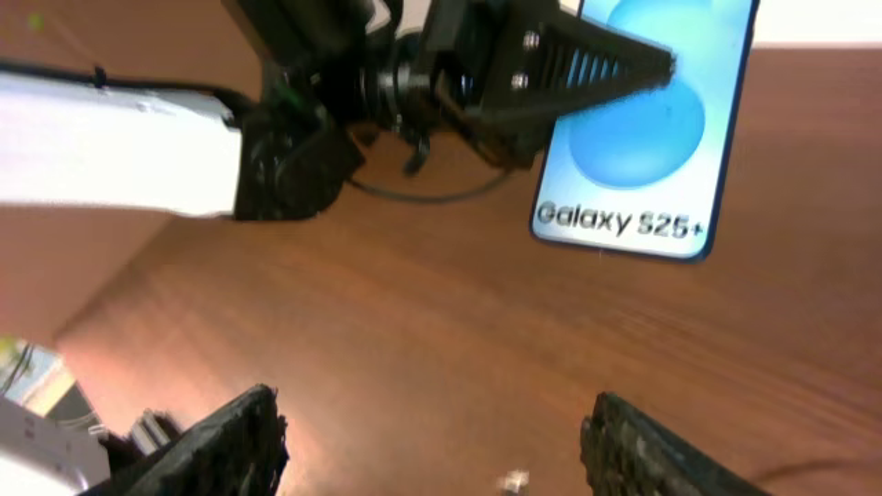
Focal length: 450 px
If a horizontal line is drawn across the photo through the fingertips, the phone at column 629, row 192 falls above it.
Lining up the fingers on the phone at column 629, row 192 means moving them 3in right and 0in up.
